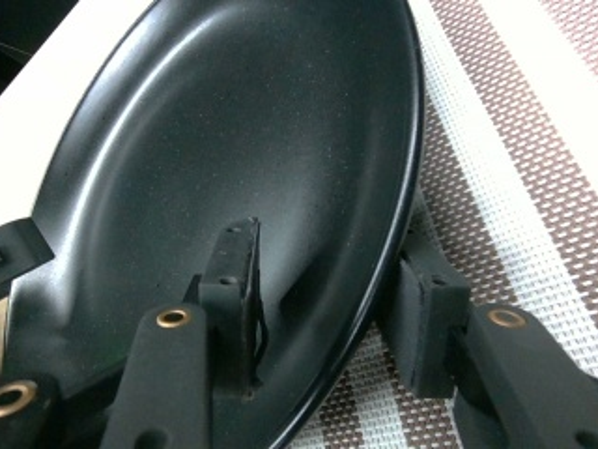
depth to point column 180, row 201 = 16.9 centimetres
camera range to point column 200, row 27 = 19.7 centimetres
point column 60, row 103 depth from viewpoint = 31.8 centimetres
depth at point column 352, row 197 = 9.2 centimetres
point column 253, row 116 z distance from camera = 15.2 centimetres
